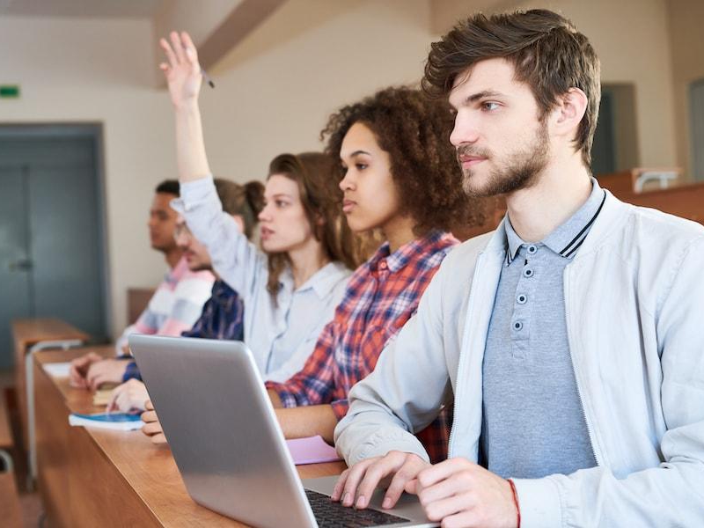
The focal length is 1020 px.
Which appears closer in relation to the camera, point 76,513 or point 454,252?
point 454,252

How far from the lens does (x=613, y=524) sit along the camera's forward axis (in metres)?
1.16

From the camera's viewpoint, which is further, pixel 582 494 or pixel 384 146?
pixel 384 146

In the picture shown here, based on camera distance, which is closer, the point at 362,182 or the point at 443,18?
the point at 362,182

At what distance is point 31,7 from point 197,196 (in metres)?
5.41

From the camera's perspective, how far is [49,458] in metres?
3.45

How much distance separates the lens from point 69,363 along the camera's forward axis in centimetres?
362

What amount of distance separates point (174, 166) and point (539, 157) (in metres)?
6.99

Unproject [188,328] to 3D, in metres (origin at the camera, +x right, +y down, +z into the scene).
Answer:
(-0.56, 0.22, 3.51)

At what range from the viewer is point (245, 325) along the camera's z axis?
2921 millimetres

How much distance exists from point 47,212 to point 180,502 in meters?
9.99

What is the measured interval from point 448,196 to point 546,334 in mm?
831

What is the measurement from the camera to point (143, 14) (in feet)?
26.2

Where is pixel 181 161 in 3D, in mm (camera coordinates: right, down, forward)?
(-474, -286, 2835)

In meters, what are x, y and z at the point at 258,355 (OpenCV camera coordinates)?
(-0.26, 0.25, 2.79)

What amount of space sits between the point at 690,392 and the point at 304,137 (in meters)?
7.27

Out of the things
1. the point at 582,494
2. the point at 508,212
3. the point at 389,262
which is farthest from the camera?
the point at 389,262

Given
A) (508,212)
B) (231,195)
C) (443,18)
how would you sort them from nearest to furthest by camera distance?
(508,212) → (231,195) → (443,18)

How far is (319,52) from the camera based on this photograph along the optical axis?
8.30 meters

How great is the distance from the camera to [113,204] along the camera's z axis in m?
8.18

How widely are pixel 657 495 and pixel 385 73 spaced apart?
7.46m

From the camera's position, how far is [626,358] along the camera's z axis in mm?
1266

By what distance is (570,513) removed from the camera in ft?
3.81
